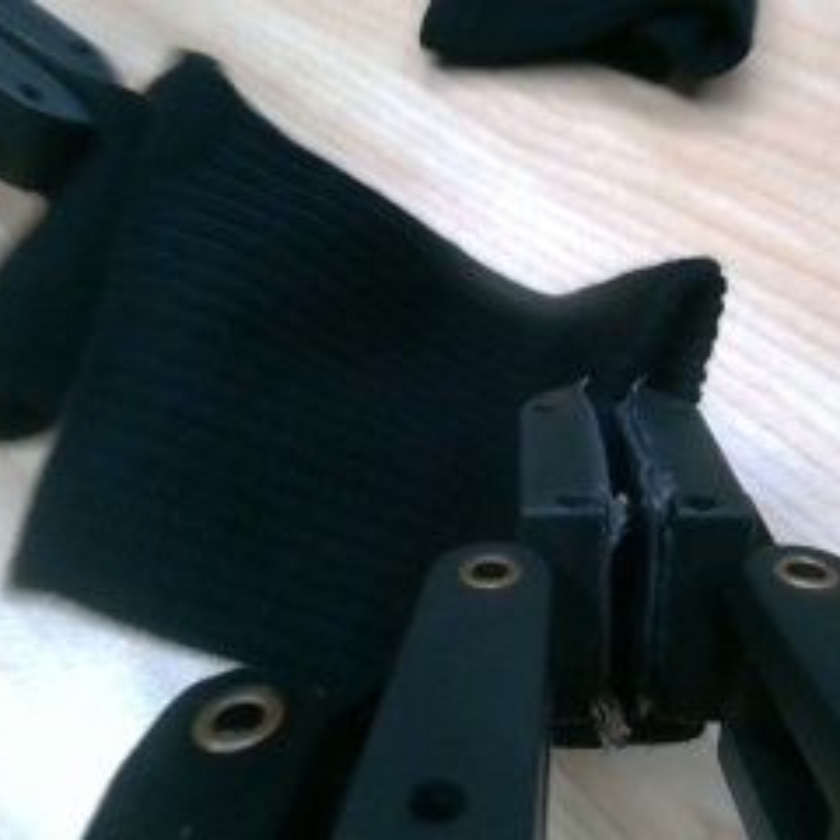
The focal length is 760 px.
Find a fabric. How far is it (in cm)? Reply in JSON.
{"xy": [666, 40], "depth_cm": 21.7}
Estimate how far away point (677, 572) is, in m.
0.07
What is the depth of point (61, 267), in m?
0.13
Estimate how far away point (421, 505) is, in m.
0.10
